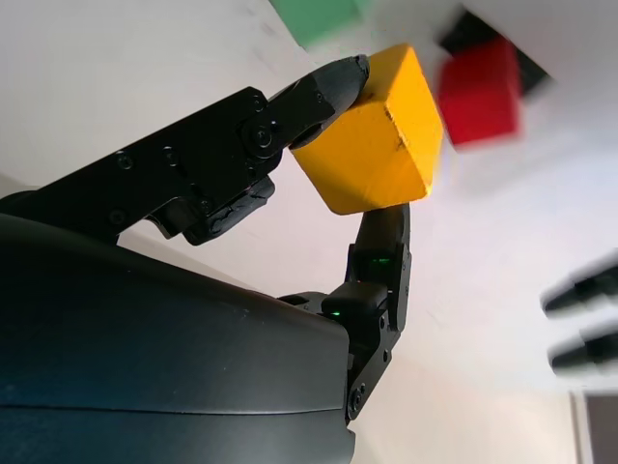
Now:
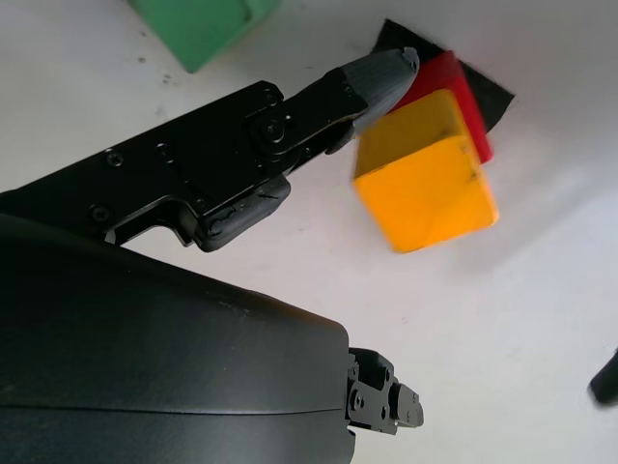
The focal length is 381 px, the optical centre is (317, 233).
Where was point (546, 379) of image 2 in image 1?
[527, 292]
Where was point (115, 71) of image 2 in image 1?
[222, 16]
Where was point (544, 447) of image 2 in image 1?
[514, 337]
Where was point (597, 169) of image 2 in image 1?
[605, 148]
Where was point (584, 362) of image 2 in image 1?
[559, 283]
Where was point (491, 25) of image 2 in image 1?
[548, 27]
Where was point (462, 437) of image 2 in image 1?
[452, 324]
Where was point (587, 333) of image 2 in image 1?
[567, 264]
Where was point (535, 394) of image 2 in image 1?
[516, 301]
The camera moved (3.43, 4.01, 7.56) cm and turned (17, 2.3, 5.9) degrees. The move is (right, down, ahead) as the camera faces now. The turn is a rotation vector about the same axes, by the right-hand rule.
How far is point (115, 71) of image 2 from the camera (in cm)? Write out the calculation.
Same point in image 1: (222, 16)
Lens distortion: small
With the camera's turn undone = (222, 16) rotated by (-17, -2.3, -5.9) degrees = (202, 156)
Shift in x = 202 - 115 = 87 px
Pixels from centre = 202 - 317 = -115 px
Depth = (focal length * move right - pixels from centre * move ahead) / shift = (381 * 3.43 - (-115) * 7.56) / 87 = (1306.83 - (-869.4)) / 87 = 2176.23 / 87 = 25.0 cm
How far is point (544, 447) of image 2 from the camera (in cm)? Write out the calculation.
Same point in image 1: (514, 337)
Lens distortion: small
With the camera's turn undone = (514, 337) rotated by (-17, -2.3, -5.9) degrees = (536, 445)
Shift in x = 536 - 544 = -8 px, too small to triangulate
Estimated depth ≈ 40.8 cm
